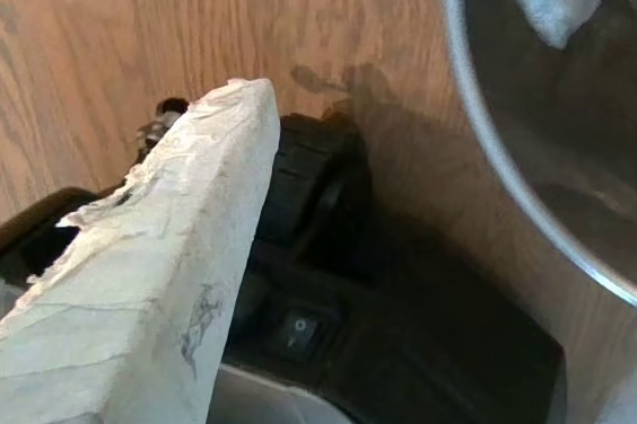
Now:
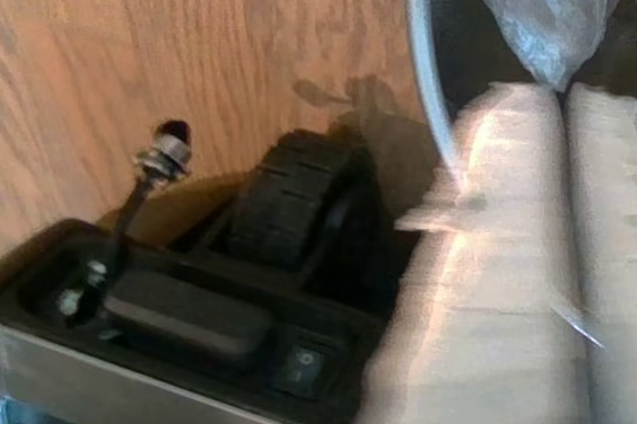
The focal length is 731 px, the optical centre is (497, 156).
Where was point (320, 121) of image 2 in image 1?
[315, 106]
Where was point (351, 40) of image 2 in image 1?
[350, 28]
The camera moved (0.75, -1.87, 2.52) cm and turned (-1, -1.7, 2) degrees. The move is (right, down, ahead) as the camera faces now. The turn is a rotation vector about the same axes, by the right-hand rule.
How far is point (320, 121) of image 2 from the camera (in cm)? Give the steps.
In image 1: (315, 106)
Lens distortion: small
With the camera's turn undone = (315, 106) rotated by (1, 1.7, -2) degrees = (336, 100)
Shift in y = 100 - 121 = -21 px
Pixels from centre = 100 - 156 = -56 px
Depth = (focal length * move down - pixels from centre * move ahead) / shift = (731 * (-1.87) - (-56) * 2.52) / (-21) = (-1366.97 - (-141.12)) / (-21) = -1225.85 / (-21) = 58.4 cm
